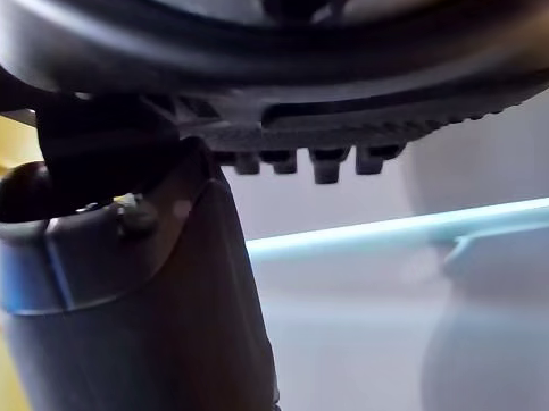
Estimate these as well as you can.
Give me the range from the camera to the surface at 406,131.
7.4 cm

How far are the surface at 251,341 and the surface at 41,385 from each other?
4.2 cm

Where along the depth axis is the surface at 146,402, counting from the camera?
6.5 cm

Depth-wise, the surface at 251,341 or the surface at 77,69: which comes first?
The surface at 77,69

What's the distance to the surface at 41,385 from the camera position?
6.3 cm

Can you estimate how far the surface at 146,402 is from the surface at 83,380?
1.2 cm

Not the pixel distance, the real one: how far is the surface at 77,69 from the surface at 406,131?
6.4 cm

